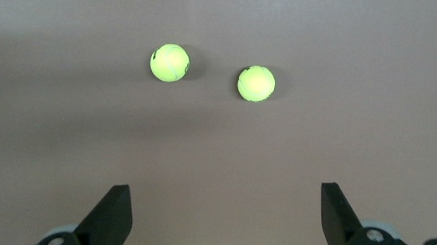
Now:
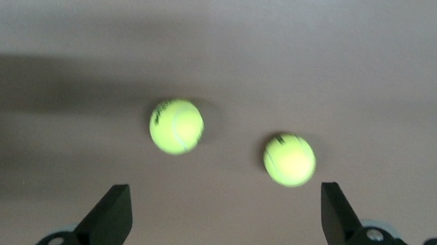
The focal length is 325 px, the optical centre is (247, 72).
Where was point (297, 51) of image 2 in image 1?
[255, 3]
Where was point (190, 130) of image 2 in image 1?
[179, 61]
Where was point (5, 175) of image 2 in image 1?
[53, 112]
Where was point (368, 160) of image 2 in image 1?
[320, 85]
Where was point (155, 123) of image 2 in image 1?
[154, 59]
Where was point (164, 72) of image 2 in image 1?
[159, 27]
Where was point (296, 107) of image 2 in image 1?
[259, 47]
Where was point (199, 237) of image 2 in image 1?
[196, 155]
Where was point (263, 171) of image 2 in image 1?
[240, 98]
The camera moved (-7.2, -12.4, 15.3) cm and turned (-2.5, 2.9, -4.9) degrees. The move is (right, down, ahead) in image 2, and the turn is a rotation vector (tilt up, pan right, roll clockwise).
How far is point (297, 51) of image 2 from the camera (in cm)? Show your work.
Match in image 1: (255, 3)
Lens distortion: small
Corrected for the turn = (255, 3) rotated by (2.5, -2.9, 4.9) degrees = (245, -12)
Disparity in y = -12 − 51 = -63 px
Pixels from centre = -12 − 72 = -84 px
Depth = (focal length × move down − pixels from centre × move ahead) / disparity = (325 × (-12.4) − (-84) × 15.3) / (-63) = (-4030 − (-1285.2)) / (-63) = -2744.8 / (-63) = 43.6 cm
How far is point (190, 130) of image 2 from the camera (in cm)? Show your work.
Match in image 1: (179, 61)
Lens distortion: small
Corrected for the turn = (179, 61) rotated by (2.5, -2.9, 4.9) degrees = (163, 40)
Disparity in y = 40 − 130 = -90 px
Pixels from centre = 40 − 72 = -32 px
Depth = (focal length × move down − pixels from centre × move ahead) / disparity = (325 × (-12.4) − (-32) × 15.3) / (-90) = (-4030 − (-489.6)) / (-90) = -3540.4 / (-90) = 39.3 cm
